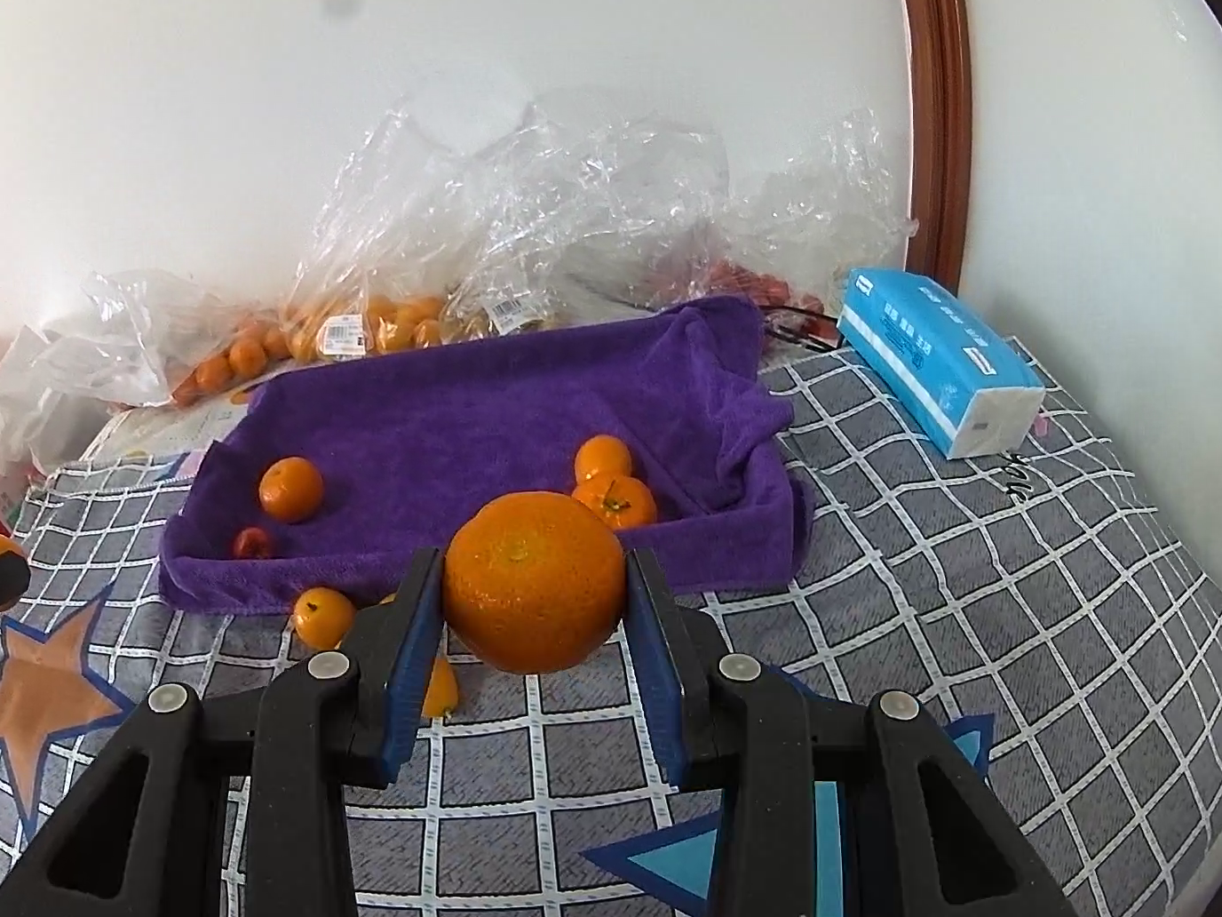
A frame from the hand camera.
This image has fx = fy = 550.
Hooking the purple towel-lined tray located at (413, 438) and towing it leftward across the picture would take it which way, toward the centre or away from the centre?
Away from the centre.

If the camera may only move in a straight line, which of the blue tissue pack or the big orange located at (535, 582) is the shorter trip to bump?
The big orange.

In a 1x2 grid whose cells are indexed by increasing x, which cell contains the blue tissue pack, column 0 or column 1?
Column 1.

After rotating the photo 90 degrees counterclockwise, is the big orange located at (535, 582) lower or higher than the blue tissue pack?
Lower.

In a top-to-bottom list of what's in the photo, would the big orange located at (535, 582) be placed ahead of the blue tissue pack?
No.

